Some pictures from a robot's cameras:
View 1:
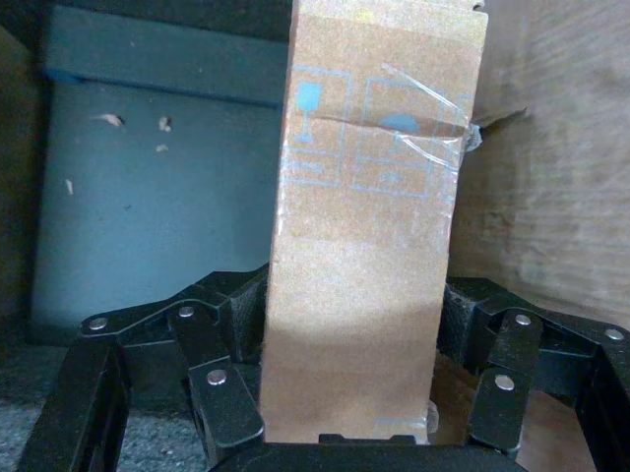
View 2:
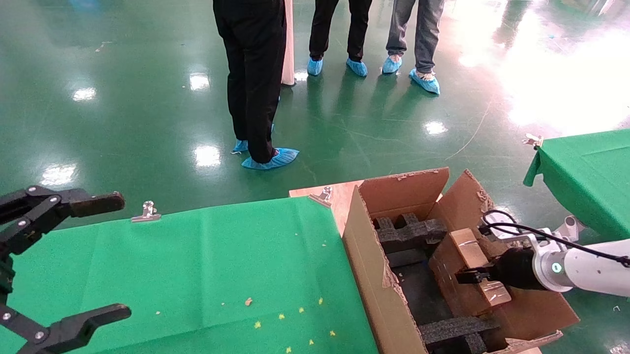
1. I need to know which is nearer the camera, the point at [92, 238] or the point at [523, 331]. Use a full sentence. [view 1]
Looking at the point at [92, 238] and the point at [523, 331], what sits nearer the lens is the point at [523, 331].
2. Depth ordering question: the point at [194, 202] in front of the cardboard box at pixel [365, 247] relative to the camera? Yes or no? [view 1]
No
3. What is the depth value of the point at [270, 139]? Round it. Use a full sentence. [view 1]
The point at [270, 139] is at a depth of 29 cm.
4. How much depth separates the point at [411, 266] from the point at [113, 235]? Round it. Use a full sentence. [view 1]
The additional distance from the camera to the point at [113, 235], beyond the point at [411, 266], is 17 cm.
